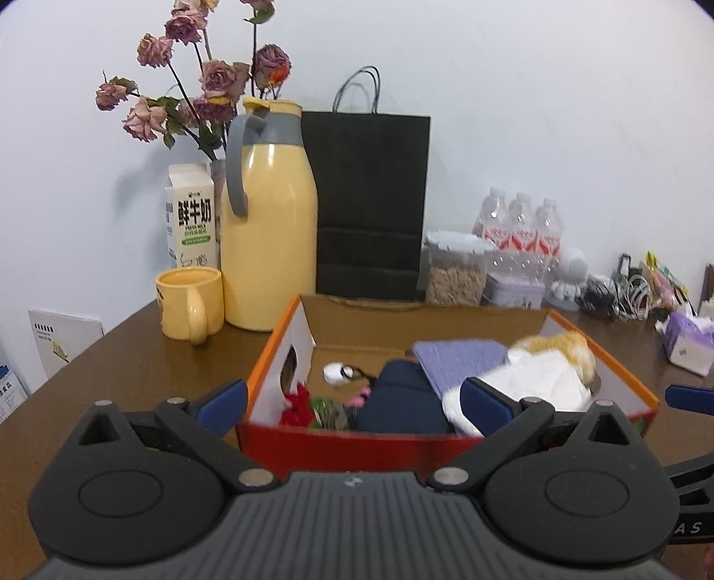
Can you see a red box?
yes
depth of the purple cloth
280 mm
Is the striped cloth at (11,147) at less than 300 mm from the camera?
There isn't a striped cloth in this view.
